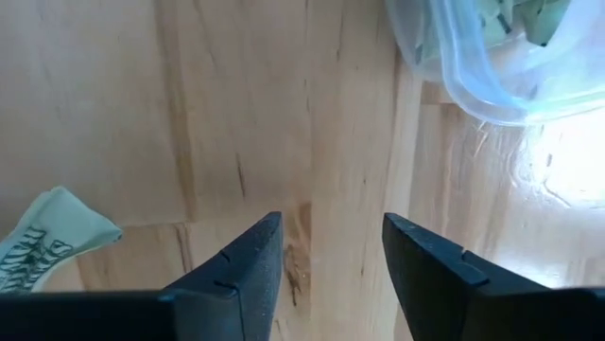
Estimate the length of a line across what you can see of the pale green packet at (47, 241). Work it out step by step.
True size ≈ 2.1 cm
Edges: (27, 209), (61, 263)
Apparent size = √((61 - 27)² + (263 - 209)²) = 64 px
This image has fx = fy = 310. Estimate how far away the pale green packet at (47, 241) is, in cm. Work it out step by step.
Distance = focal length · true size / apparent size = 310 · 2.1 / 64 = 10.2 cm
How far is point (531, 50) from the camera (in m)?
0.126
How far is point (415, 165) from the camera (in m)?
0.130
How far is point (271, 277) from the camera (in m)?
0.086
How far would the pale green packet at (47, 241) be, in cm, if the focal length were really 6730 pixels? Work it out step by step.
Distance = focal length · true size / apparent size = 6730 · 2.1 / 64 = 220.8 cm
